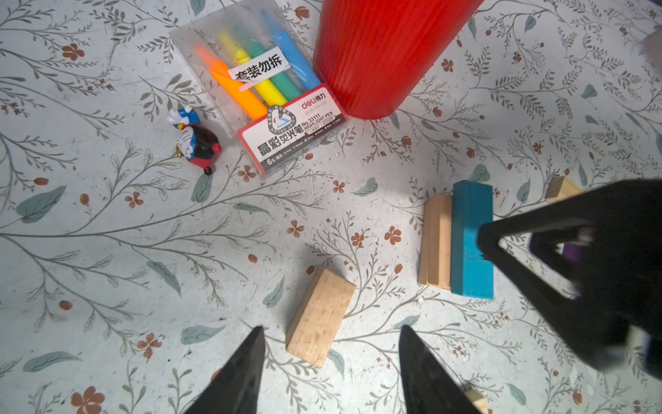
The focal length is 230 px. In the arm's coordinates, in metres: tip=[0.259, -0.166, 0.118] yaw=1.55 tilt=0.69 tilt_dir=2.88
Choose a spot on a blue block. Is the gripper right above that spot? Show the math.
Blue block: at (472, 270)
Going straight down, the gripper lands at: (307, 304)
Offset right in the picture ≈ 0.130 m
Offset up in the picture ≈ 0.022 m
Picture right, in the arm's axes = (cos(yaw), sin(yaw)) = (cos(1.55), sin(1.55)) = (0.021, 1.000)
Picture up, in the arm's axes = (-sin(yaw), cos(yaw)) = (-1.000, 0.021)
Move = offset right * picture right + offset up * picture up = 0.130 * (0.021, 1.000) + 0.022 * (-1.000, 0.021) = (-0.019, 0.130) m
Goal = tip + move = (0.259, -0.166) + (-0.019, 0.130) = (0.240, -0.036) m
Length of the move = sqrt((-0.019)^2 + 0.130^2) = 0.131 m
Lined up (within 0.02 m)? 0.131 >= 0.02, so no
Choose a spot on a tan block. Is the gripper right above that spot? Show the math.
Tan block: at (313, 328)
Going straight down, the gripper lands at: (307, 304)
Offset right in the picture ≈ 0.005 m
Offset up in the picture ≈ -0.016 m
Picture right, in the arm's axes = (cos(yaw), sin(yaw)) = (cos(1.55), sin(1.55)) = (0.021, 1.000)
Picture up, in the arm's axes = (-sin(yaw), cos(yaw)) = (-1.000, 0.021)
Move = offset right * picture right + offset up * picture up = 0.005 * (0.021, 1.000) + (-0.016) * (-1.000, 0.021) = (0.016, 0.005) m
Goal = tip + move = (0.259, -0.166) + (0.016, 0.005) = (0.275, -0.161) m
Length of the move = sqrt(0.016^2 + 0.005^2) = 0.017 m
Lined up (within 0.02 m)? 0.017 < 0.02, so yes
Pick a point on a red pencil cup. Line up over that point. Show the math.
Red pencil cup: at (382, 40)
Going straight down, the gripper lands at: (307, 304)
Offset right in the picture ≈ 0.040 m
Offset up in the picture ≈ 0.162 m
Picture right, in the arm's axes = (cos(yaw), sin(yaw)) = (cos(1.55), sin(1.55)) = (0.021, 1.000)
Picture up, in the arm's axes = (-sin(yaw), cos(yaw)) = (-1.000, 0.021)
Move = offset right * picture right + offset up * picture up = 0.040 * (0.021, 1.000) + 0.162 * (-1.000, 0.021) = (-0.161, 0.043) m
Goal = tip + move = (0.259, -0.166) + (-0.161, 0.043) = (0.098, -0.123) m
Length of the move = sqrt((-0.161)^2 + 0.043^2) = 0.167 m
Lined up before moving (within 0.02 m)? 0.167 >= 0.02, so no
